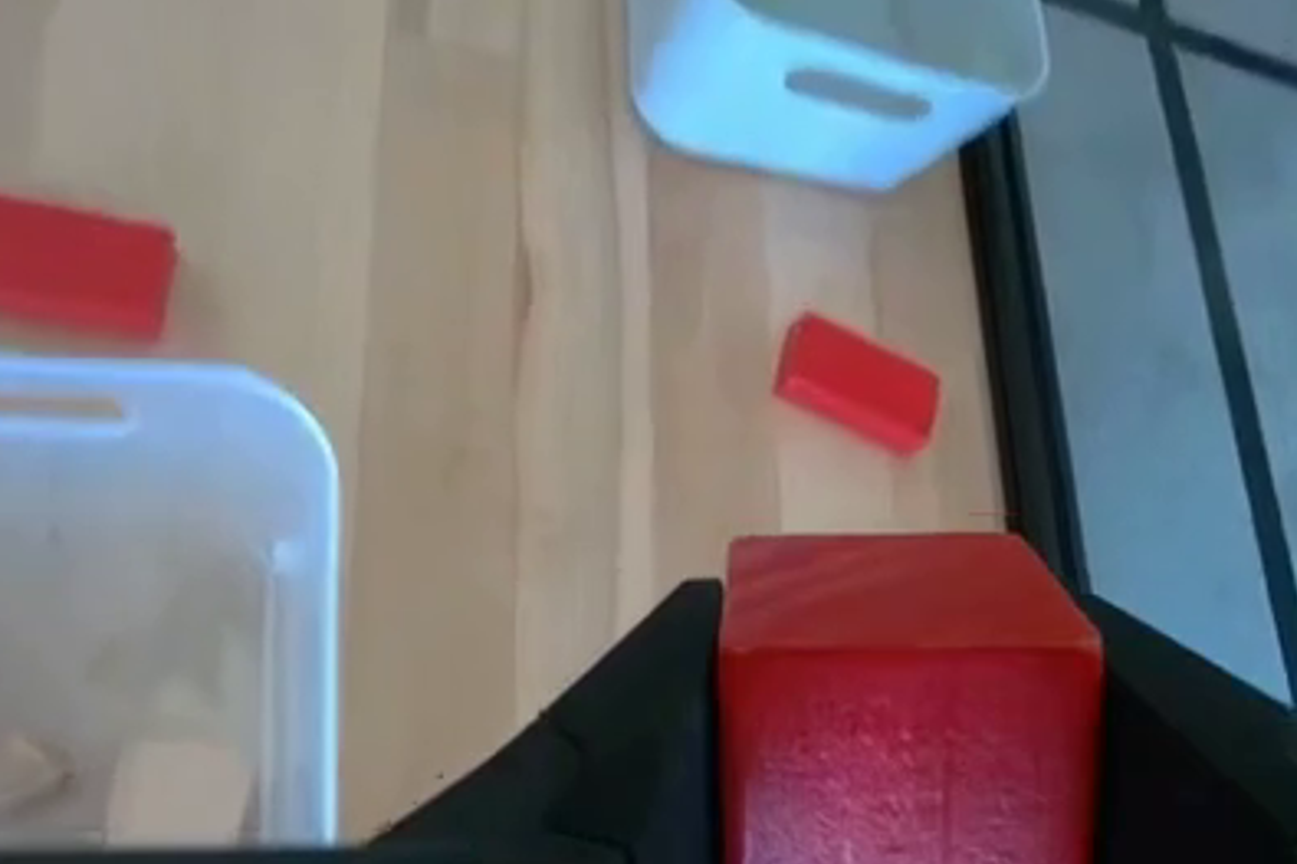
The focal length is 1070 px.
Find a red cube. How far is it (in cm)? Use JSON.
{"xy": [898, 753], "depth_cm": 8.6}
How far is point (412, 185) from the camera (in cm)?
35.1
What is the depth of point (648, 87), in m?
0.384
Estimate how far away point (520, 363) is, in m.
0.350
